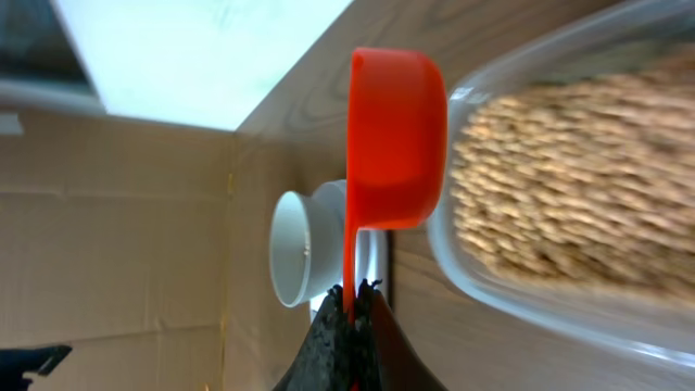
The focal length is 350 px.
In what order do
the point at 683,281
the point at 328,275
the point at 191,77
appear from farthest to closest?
the point at 191,77, the point at 328,275, the point at 683,281

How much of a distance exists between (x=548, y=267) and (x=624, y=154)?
0.057 meters

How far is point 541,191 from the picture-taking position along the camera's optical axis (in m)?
0.165

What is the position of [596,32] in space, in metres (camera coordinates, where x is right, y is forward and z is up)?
(0.096, 0.133, 0.062)

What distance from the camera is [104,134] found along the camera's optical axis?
1.008m

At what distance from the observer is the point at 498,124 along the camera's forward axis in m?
0.179

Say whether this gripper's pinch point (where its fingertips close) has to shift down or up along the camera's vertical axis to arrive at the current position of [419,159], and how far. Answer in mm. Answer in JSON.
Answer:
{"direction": "up", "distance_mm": 45}

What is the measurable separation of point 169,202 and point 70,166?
0.890 feet

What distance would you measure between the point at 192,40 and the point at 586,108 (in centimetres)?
60.7

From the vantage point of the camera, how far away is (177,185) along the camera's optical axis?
3.557 ft

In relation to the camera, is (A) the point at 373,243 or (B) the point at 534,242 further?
(A) the point at 373,243

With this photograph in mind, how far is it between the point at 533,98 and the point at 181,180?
109.9 centimetres

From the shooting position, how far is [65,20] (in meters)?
0.546

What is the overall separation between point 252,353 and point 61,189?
0.697 m

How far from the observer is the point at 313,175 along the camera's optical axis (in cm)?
54.6

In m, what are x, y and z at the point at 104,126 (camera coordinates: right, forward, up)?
(-0.692, 1.009, 0.194)

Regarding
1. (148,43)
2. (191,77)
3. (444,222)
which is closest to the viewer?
(444,222)

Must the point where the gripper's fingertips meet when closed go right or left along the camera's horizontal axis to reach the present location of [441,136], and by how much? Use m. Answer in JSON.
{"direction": "right", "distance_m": 0.028}

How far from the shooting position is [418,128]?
0.324 feet

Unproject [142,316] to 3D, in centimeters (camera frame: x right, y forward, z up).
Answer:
(-57.8, 100.3, -35.2)

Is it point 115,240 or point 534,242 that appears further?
point 115,240

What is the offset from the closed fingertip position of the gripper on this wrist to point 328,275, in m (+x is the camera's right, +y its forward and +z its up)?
(-0.015, 0.246, -0.044)

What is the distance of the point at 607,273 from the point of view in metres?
0.144

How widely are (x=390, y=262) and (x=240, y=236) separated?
2.306ft

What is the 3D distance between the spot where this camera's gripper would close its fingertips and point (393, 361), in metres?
0.035

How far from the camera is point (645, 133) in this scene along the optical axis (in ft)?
0.431

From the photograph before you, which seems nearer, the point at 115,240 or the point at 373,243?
the point at 373,243
